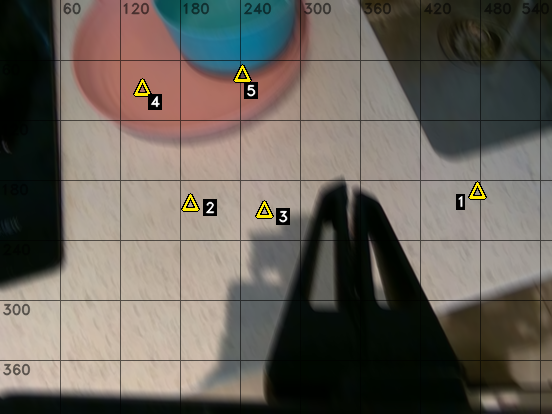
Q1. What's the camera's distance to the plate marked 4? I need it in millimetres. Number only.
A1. 336

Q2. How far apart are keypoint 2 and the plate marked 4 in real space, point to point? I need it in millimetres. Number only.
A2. 120

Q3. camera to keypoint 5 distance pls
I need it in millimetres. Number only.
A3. 326

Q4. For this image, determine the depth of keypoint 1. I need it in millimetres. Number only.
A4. 263

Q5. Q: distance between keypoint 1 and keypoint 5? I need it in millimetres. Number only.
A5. 212

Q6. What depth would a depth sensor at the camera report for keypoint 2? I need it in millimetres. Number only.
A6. 290

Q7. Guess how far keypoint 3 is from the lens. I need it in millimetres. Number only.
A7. 278

